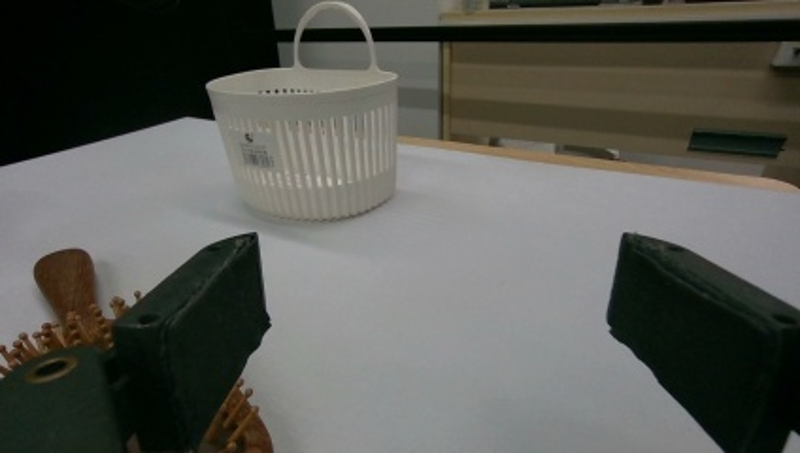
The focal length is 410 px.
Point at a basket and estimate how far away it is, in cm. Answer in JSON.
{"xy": [306, 119], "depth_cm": 28.3}
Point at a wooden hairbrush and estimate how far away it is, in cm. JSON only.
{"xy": [236, 433], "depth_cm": 14.9}
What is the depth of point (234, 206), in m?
0.362
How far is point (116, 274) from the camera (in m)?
0.273
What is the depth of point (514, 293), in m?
0.239
